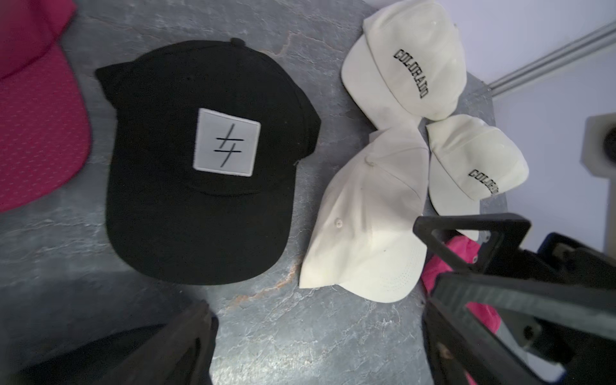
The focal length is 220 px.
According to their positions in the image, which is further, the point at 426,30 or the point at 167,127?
the point at 426,30

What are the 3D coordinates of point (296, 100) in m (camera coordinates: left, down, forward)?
(0.014, -0.088, 0.227)

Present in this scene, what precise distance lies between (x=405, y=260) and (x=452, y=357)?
284 millimetres

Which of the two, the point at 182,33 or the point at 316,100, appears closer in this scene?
the point at 182,33

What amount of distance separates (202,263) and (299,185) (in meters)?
0.135

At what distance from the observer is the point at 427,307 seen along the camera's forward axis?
0.284ft

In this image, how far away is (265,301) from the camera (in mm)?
237

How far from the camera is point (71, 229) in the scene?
174 mm

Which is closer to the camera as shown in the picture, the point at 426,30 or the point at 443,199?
the point at 426,30

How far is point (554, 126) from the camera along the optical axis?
526 mm

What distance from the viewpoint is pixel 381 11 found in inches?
14.32

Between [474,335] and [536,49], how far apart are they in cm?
76.8

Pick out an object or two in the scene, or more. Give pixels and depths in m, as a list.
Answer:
- patch cap (200, 200): 0.208 m

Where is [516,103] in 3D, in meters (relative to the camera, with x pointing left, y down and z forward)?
(-0.568, -0.223, 0.597)

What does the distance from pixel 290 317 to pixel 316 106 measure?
0.256 m

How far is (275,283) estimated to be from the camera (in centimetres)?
24.5

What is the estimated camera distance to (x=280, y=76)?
22.2 cm

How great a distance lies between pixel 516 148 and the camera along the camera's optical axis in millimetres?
401
